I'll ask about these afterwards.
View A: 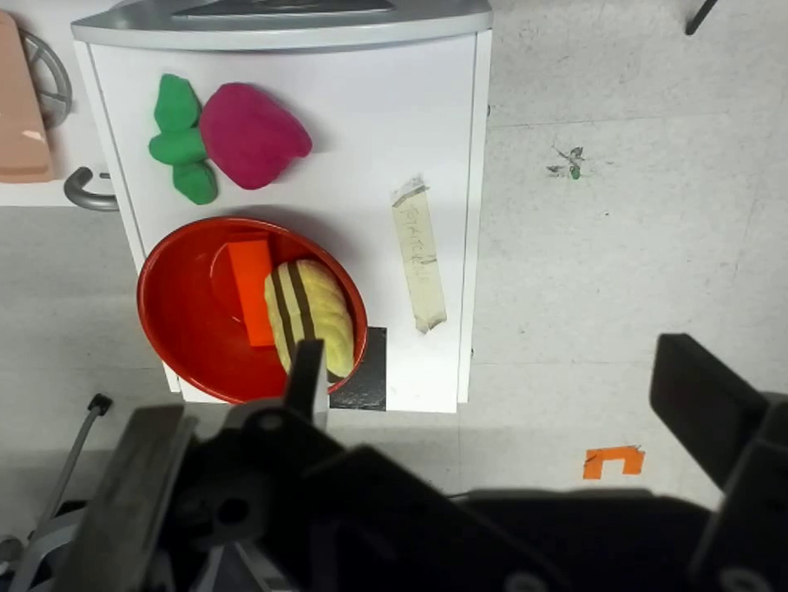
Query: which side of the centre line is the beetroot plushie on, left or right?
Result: left
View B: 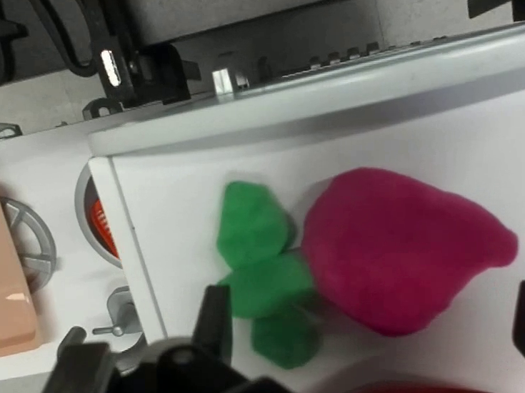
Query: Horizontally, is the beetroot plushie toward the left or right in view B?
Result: right
